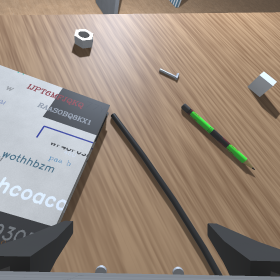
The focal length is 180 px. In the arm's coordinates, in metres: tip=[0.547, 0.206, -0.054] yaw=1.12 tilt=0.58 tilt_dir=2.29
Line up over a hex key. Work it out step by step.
Hex key: pixel (170, 74)
Spot straight below the gripper: (129, 230)
Gap right in the picture ≈ 0.056 m
Gap up in the picture ≈ 0.231 m
Picture right, in the arm's axes = (cos(yaw), sin(yaw)) = (cos(1.12), sin(1.12)) = (0.436, 0.900)
Picture up, in the arm's axes = (-sin(yaw), cos(yaw)) = (-0.900, 0.436)
Move = gap right · picture right + gap up · picture up = 0.056 · (0.436, 0.900) + 0.231 · (-0.900, 0.436) = (-0.183, 0.151) m
Goal = tip + move = (0.547, 0.206) + (-0.183, 0.151) = (0.364, 0.357) m
Length of the move = √((-0.183)² + 0.151²) = 0.237 m
Already lined up (within 0.02 m)? 0.237 ≥ 0.02, so no
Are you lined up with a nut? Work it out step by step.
Nut: pixel (82, 41)
Spot straight below the gripper: (129, 230)
Gap right in the picture ≈ -0.086 m
Gap up in the picture ≈ 0.249 m
Picture right, in the arm's axes = (cos(yaw), sin(yaw)) = (cos(1.12), sin(1.12)) = (0.436, 0.900)
Picture up, in the arm's axes = (-sin(yaw), cos(yaw)) = (-0.900, 0.436)
Move = gap right · picture right + gap up · picture up = -0.086 · (0.436, 0.900) + 0.249 · (-0.900, 0.436) = (-0.262, 0.031) m
Goal = tip + move = (0.547, 0.206) + (-0.262, 0.031) = (0.285, 0.237) m
Length of the move = √((-0.262)² + 0.031²) = 0.264 m
Lined up (within 0.02 m)? 0.264 ≥ 0.02, so no
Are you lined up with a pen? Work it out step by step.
Pen: pixel (216, 135)
Spot straight below the gripper: (129, 230)
Gap right in the picture ≈ 0.117 m
Gap up in the picture ≈ 0.122 m
Picture right, in the arm's axes = (cos(yaw), sin(yaw)) = (cos(1.12), sin(1.12)) = (0.436, 0.900)
Picture up, in the arm's axes = (-sin(yaw), cos(yaw)) = (-0.900, 0.436)
Move = gap right · picture right + gap up · picture up = 0.117 · (0.436, 0.900) + 0.122 · (-0.900, 0.436) = (-0.059, 0.158) m
Goal = tip + move = (0.547, 0.206) + (-0.059, 0.158) = (0.488, 0.364) m
Length of the move = √((-0.059)² + 0.158²) = 0.169 m
Lined up (within 0.02 m)? 0.169 ≥ 0.02, so no
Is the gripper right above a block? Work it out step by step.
Block: pixel (262, 84)
Spot straight below the gripper: (129, 230)
Gap right in the picture ≈ 0.226 m
Gap up in the picture ≈ 0.240 m
Picture right, in the arm's axes = (cos(yaw), sin(yaw)) = (cos(1.12), sin(1.12)) = (0.436, 0.900)
Picture up, in the arm's axes = (-sin(yaw), cos(yaw)) = (-0.900, 0.436)
Move = gap right · picture right + gap up · picture up = 0.226 · (0.436, 0.900) + 0.240 · (-0.900, 0.436) = (-0.117, 0.308) m
Goal = tip + move = (0.547, 0.206) + (-0.117, 0.308) = (0.430, 0.514) m
Length of the move = √((-0.117)² + 0.308²) = 0.329 m
Lined up (within 0.02 m)? 0.329 ≥ 0.02, so no
